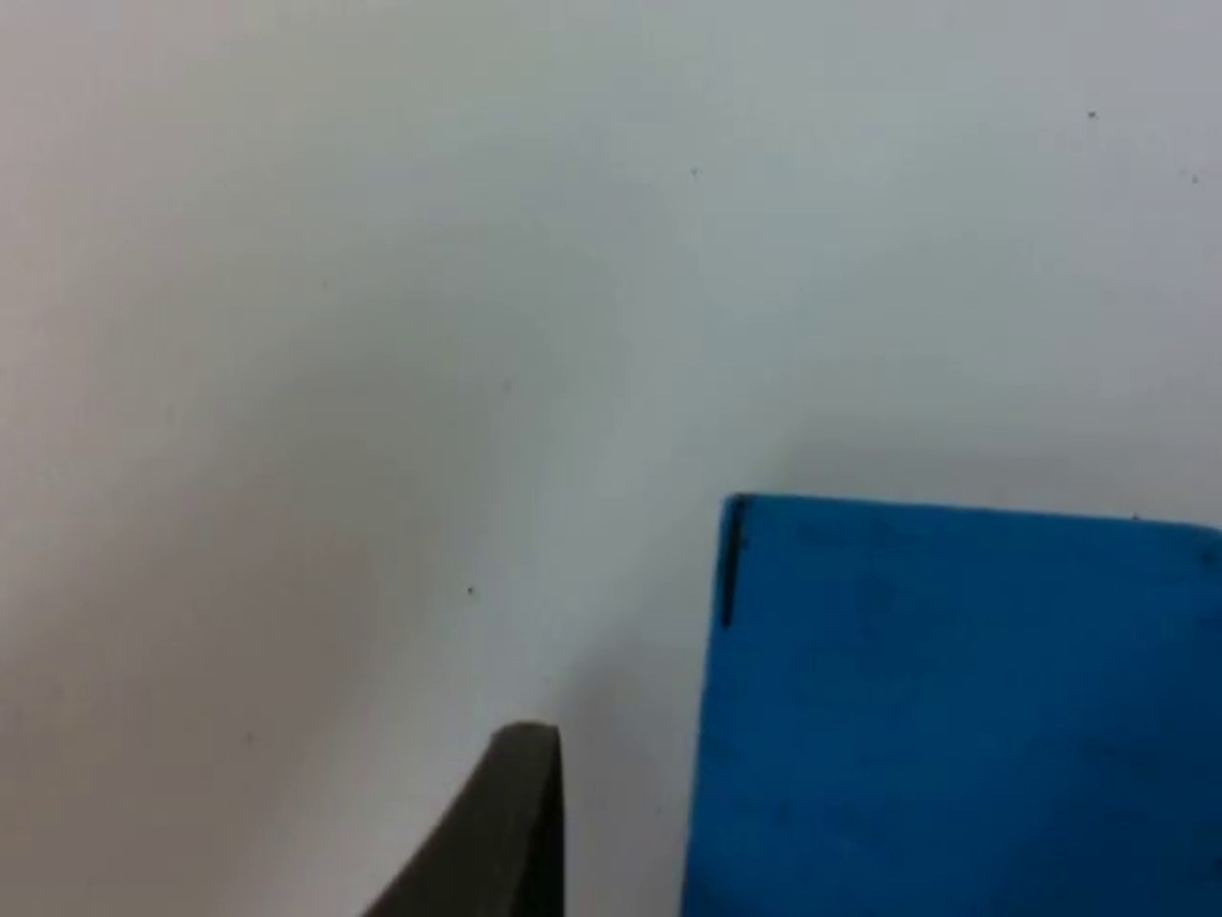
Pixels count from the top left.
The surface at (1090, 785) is 49 mm above the table.
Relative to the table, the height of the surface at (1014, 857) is 49 mm.
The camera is 159 mm above the table.
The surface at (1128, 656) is 49 mm above the table.
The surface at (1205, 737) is 49 mm above the table.
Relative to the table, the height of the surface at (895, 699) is 49 mm.
